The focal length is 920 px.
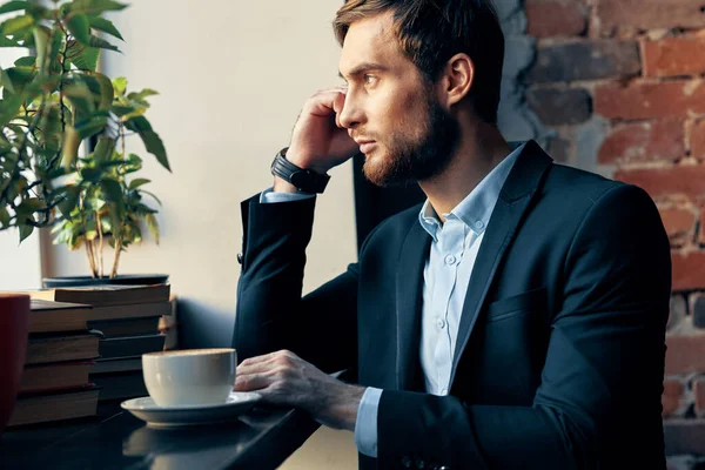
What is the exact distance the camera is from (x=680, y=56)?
1.74 m

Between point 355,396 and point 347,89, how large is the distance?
63 centimetres

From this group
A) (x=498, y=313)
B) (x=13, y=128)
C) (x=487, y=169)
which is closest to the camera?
(x=13, y=128)

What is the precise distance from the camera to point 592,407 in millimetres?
1073

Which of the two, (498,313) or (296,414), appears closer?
(296,414)

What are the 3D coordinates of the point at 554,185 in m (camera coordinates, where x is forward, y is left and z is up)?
(1.32, -0.29, 0.07)

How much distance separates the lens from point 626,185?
125 cm

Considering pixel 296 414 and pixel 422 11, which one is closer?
pixel 296 414

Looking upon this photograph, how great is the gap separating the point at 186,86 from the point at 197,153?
5.2 inches

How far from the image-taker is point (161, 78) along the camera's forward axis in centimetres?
179

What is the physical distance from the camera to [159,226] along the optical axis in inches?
70.3

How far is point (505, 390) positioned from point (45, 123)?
0.69 m

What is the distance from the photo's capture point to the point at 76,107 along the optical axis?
82cm

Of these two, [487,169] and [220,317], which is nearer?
[487,169]

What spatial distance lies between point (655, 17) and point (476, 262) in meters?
0.77

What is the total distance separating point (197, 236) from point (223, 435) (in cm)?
95

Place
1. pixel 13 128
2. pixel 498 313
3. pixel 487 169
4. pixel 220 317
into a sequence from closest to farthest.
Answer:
pixel 13 128
pixel 498 313
pixel 487 169
pixel 220 317

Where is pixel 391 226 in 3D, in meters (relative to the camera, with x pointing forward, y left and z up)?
(1.59, -0.07, 0.02)

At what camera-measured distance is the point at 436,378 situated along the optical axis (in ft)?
4.52

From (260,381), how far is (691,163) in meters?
1.04

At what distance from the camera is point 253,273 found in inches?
59.3

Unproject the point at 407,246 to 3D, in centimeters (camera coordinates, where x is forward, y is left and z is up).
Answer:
(150, -9, -2)

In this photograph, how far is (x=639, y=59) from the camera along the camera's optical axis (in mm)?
1747
